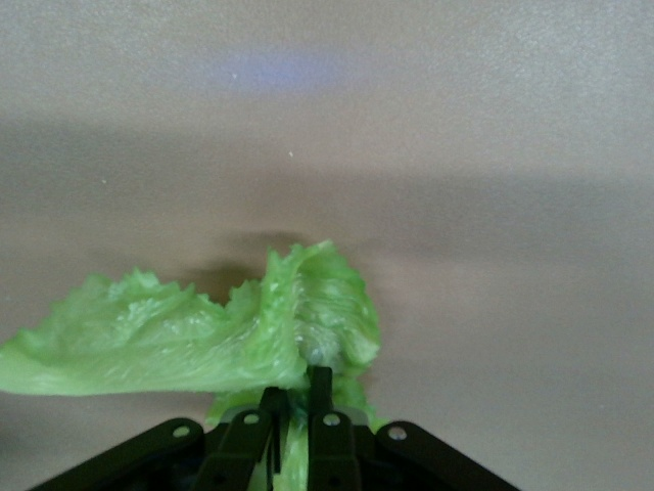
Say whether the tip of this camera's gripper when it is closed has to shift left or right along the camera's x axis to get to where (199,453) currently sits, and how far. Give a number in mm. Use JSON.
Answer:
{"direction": "left", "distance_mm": 25}

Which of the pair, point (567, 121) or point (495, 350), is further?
point (495, 350)

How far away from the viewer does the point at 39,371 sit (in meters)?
0.114

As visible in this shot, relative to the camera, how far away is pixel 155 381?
122mm

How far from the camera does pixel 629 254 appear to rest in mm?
152

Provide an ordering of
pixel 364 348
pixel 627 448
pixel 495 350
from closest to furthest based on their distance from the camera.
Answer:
pixel 364 348
pixel 495 350
pixel 627 448

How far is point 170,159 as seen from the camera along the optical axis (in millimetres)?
131

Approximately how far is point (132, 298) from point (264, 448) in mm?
57

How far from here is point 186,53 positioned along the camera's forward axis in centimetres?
12.1

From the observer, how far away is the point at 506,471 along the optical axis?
0.616 feet

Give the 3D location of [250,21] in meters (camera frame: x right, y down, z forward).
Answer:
(-0.024, -0.068, 0.119)

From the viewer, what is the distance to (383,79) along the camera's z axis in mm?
126

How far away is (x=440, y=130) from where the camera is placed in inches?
5.21

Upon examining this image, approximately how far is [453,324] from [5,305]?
6.74 inches

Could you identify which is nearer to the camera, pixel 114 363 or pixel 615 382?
pixel 114 363

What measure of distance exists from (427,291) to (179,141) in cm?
10.4

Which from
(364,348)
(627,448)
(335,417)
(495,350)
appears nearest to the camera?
(335,417)

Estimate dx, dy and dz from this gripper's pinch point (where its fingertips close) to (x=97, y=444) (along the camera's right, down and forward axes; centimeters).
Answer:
(-9.0, 2.6, 0.7)

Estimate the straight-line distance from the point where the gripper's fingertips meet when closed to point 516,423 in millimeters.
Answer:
99

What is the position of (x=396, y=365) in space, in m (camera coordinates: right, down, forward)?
(0.028, 0.049, 0.163)

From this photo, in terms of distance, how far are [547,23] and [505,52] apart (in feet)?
0.049

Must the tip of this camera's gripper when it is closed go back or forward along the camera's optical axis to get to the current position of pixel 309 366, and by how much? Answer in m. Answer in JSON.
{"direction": "back", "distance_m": 0.026}

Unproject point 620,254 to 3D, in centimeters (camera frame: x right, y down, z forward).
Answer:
(11.3, 0.3, 15.1)

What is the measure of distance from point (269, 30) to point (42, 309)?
12.9 centimetres

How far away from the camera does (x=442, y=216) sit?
0.143 m

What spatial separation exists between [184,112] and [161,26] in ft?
0.082
